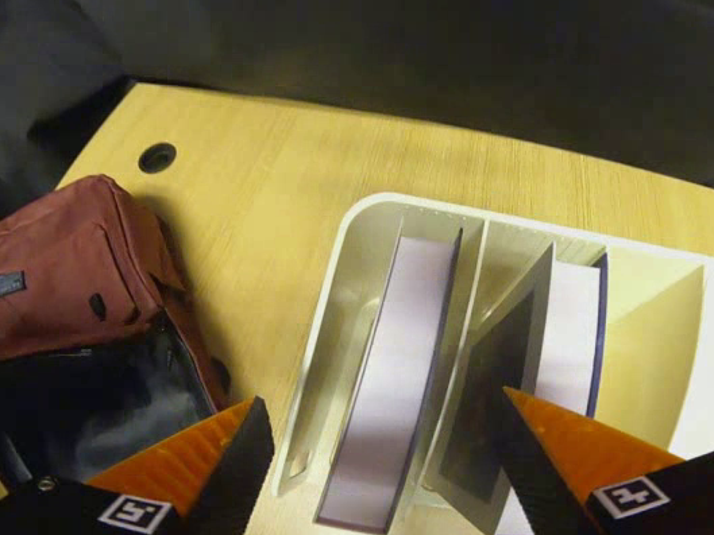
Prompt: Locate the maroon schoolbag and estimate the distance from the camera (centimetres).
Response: (58,293), 27.6 cm

